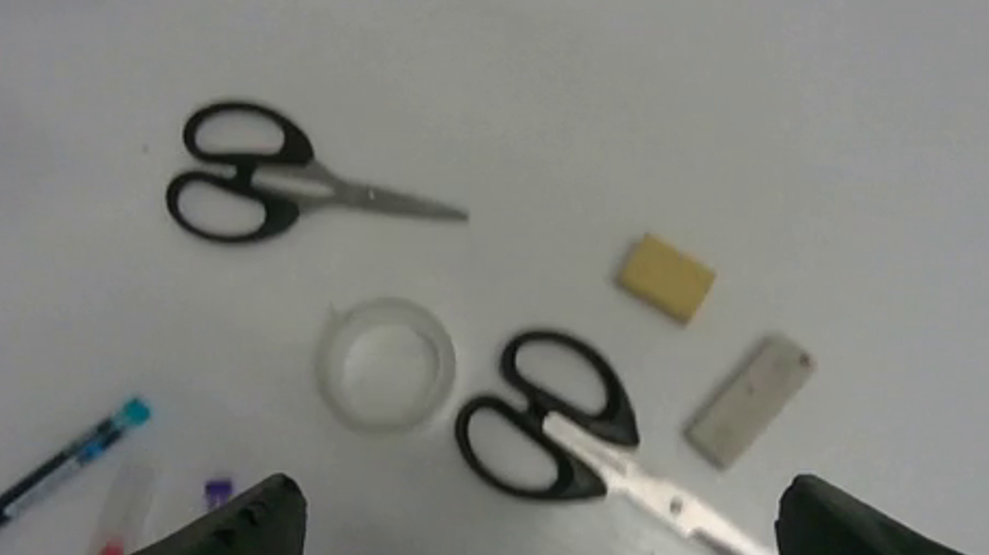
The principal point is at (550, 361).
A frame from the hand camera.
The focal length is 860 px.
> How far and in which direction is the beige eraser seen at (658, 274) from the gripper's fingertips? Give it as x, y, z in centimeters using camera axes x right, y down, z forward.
4.3, -5.6, 17.5
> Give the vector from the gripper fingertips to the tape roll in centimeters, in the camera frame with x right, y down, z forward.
-6.4, -4.2, 17.8
